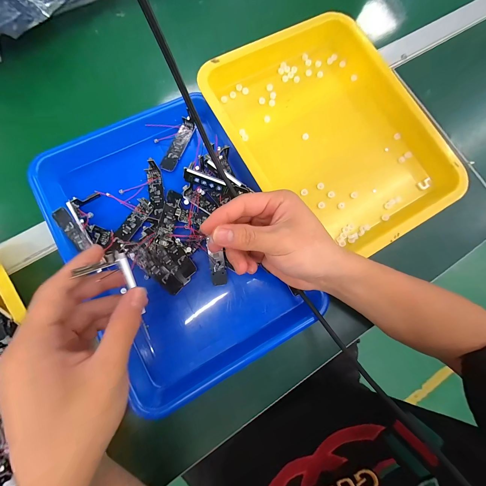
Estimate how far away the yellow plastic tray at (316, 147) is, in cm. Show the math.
Edges: (259, 39), (404, 234)
True span: about 34.4 cm
Apparent span = sqrt((404 - 259)^2 + (234 - 39)^2) = 243 px
Focal length: about 230 px
Distance = focal length * true span / apparent span = 230 * 34.4 / 243 = 32.6 cm
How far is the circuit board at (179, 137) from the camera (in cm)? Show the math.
Edges: (189, 112), (161, 169)
True span: about 8.5 cm
Apparent span = sqrt((189 - 161)^2 + (169 - 112)^2) = 64 px
Distance = focal length * true span / apparent span = 230 * 8.5 / 64 = 30.5 cm
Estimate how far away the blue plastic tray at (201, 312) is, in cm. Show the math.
Edges: (108, 126), (229, 377)
True span: about 34.2 cm
Apparent span = sqrt((229 - 108)^2 + (377 - 126)^2) = 279 px
Distance = focal length * true span / apparent span = 230 * 34.2 / 279 = 28.2 cm
